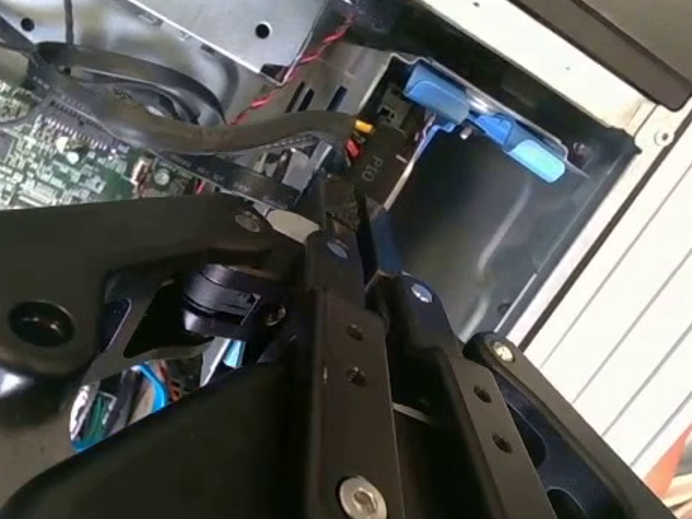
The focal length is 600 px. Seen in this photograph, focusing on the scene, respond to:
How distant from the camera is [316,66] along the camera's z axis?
0.207 meters

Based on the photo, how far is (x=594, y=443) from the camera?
0.102m

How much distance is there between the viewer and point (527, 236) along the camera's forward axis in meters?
0.191

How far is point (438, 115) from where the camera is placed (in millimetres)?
156

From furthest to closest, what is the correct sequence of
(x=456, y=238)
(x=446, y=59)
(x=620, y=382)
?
1. (x=620, y=382)
2. (x=456, y=238)
3. (x=446, y=59)

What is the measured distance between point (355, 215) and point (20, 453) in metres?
0.096

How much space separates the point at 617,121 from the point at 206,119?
189mm

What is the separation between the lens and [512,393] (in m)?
0.111

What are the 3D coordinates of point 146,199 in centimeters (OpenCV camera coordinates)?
(-3.5, -1.0, 10.2)

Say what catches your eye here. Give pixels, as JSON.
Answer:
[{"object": "black wire connector", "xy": [345, 166]}]

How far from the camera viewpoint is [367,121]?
15.6 cm

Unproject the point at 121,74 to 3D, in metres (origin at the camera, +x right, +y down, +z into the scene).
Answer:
(-0.098, -0.081, 0.253)

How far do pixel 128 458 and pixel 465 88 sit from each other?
12.4 centimetres

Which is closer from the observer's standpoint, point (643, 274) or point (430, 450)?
point (430, 450)

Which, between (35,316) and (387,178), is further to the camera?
(387,178)

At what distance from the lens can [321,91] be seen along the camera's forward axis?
204 millimetres

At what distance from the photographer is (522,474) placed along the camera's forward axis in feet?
0.262
